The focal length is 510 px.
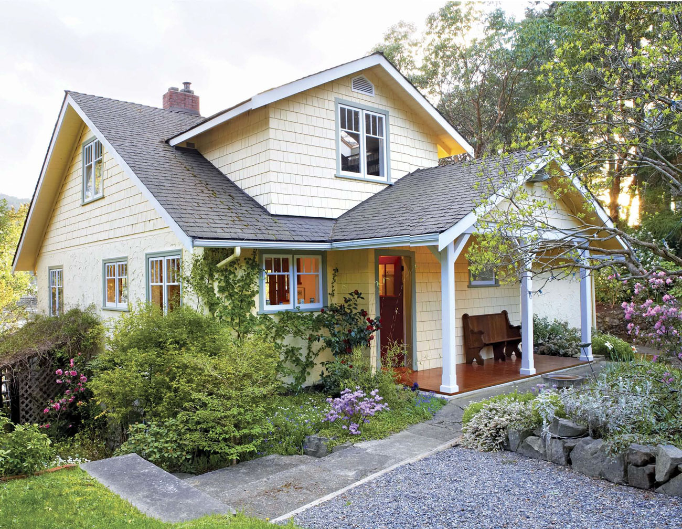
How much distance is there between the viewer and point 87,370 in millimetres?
10633

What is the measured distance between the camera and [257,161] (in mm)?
10023

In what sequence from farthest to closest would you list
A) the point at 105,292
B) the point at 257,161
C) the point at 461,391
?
the point at 105,292 → the point at 257,161 → the point at 461,391

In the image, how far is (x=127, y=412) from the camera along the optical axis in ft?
23.2

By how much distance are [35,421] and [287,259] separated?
20.1ft

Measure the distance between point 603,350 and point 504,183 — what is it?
804 cm

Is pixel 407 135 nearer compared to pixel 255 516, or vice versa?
pixel 255 516

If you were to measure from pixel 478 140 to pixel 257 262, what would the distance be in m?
17.2

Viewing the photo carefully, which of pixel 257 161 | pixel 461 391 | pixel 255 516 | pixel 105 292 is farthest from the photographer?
pixel 105 292

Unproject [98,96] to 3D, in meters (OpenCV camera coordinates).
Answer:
(-6.15, -4.25, 12.88)

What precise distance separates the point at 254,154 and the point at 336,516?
748 centimetres

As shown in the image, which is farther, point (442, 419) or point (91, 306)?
point (91, 306)

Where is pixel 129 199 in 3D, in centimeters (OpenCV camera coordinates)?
(-450, -139, 1080)

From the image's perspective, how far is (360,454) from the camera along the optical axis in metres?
6.02

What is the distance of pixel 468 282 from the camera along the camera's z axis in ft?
37.7

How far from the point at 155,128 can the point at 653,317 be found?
36.3ft

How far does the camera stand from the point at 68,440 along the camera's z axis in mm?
9656

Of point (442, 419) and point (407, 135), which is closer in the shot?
point (442, 419)

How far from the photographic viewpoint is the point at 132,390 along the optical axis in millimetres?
6797

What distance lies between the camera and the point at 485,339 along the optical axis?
11180 millimetres

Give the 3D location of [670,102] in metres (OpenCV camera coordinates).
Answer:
(3.61, -1.78, 5.57)

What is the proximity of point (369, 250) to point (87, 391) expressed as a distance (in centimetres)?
640

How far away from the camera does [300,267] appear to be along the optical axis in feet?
31.7
